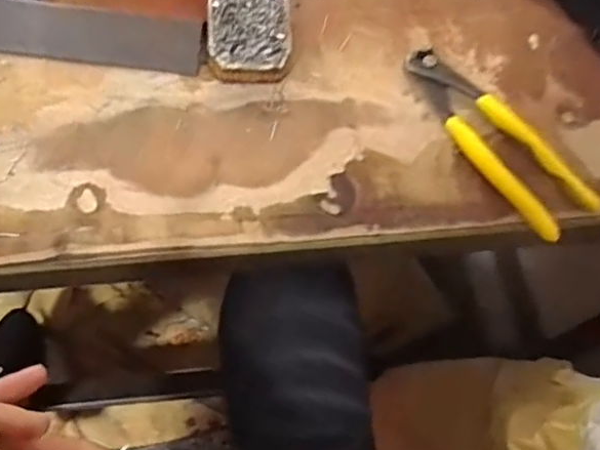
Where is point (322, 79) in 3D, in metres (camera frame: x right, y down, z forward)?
(0.014, -0.110, 0.473)

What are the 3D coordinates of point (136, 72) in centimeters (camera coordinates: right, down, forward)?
(-12.4, -11.5, 45.3)

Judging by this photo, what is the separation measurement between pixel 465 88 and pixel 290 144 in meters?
0.140

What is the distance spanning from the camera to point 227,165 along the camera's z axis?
43.1 centimetres

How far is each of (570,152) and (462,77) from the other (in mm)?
93

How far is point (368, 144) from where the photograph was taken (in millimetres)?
452

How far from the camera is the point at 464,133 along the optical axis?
0.455 meters

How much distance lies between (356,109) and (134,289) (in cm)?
75.4

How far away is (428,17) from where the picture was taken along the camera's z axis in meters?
0.511

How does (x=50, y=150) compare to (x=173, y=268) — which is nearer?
(x=50, y=150)

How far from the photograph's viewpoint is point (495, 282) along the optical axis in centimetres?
108.3

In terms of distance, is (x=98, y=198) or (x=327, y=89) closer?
(x=98, y=198)

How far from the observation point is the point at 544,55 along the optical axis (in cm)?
50.2

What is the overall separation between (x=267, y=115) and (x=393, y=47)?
0.387 ft

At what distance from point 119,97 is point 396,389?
52.3 centimetres

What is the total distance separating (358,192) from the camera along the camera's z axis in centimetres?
43.3

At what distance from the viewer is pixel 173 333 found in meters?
1.083

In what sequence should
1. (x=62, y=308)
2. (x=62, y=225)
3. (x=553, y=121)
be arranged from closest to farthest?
(x=62, y=225), (x=553, y=121), (x=62, y=308)

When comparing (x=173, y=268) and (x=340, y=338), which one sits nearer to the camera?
(x=340, y=338)

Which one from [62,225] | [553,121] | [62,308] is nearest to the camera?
[62,225]

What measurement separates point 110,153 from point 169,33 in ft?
0.424

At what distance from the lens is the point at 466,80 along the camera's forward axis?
0.484 m

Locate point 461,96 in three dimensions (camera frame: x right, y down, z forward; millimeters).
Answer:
(115, -94, 478)
